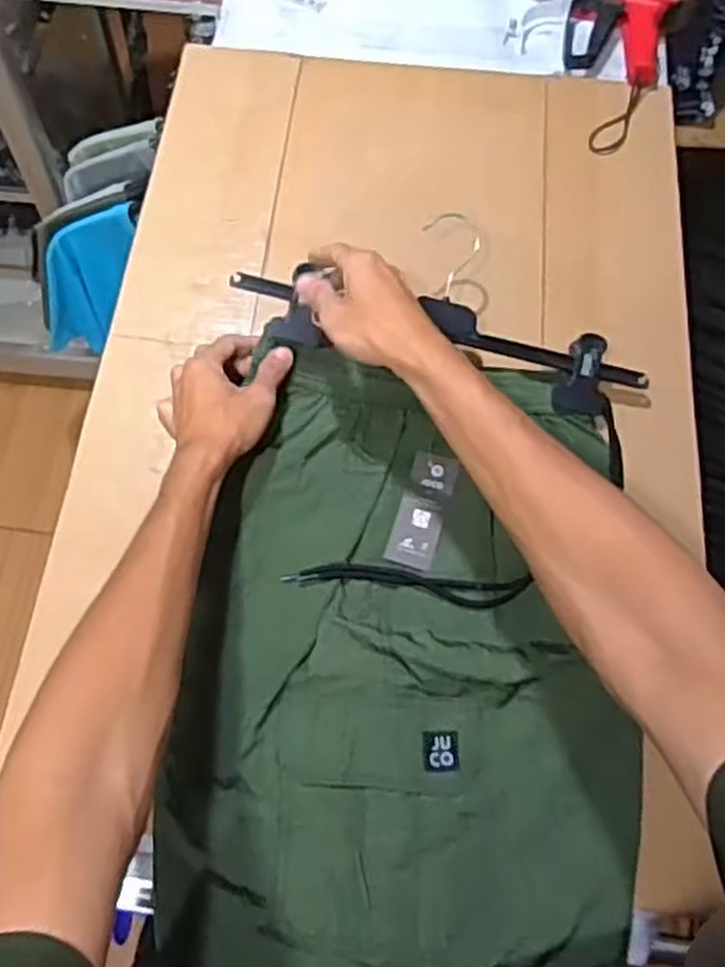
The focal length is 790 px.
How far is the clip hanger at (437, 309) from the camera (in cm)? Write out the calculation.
Endpoints: (236, 288), (605, 341)
Physical size ≈ 31.8 cm
Size in the image = sqrt((605 - 236)^2 + (341 - 288)^2) = 373 px
Distance = focal length * physical size / size in the image = 790 * 31.8 / 373 = 67.4 cm
